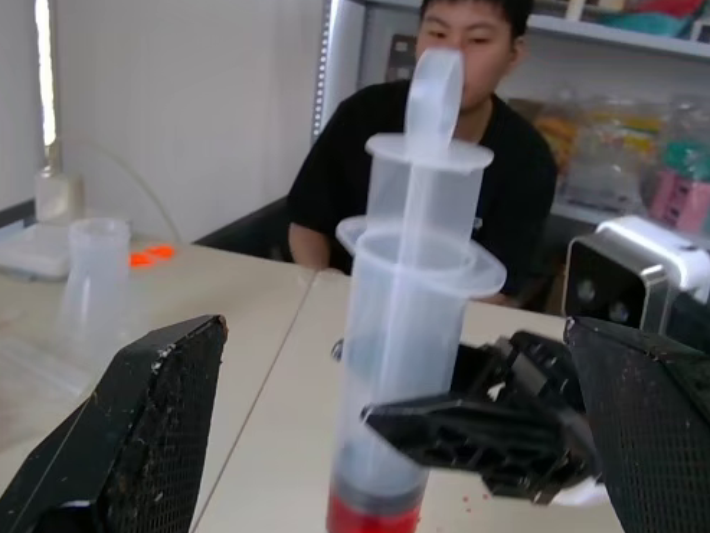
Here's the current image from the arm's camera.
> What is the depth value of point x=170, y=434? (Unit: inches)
~2.9 in
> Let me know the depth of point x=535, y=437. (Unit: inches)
~7.7 in
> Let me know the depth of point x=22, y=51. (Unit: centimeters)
~92.7 cm
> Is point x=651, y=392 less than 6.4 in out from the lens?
Yes
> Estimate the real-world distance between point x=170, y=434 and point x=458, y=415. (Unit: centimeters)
~13.1 cm
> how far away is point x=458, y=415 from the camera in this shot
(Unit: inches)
~7.4 in
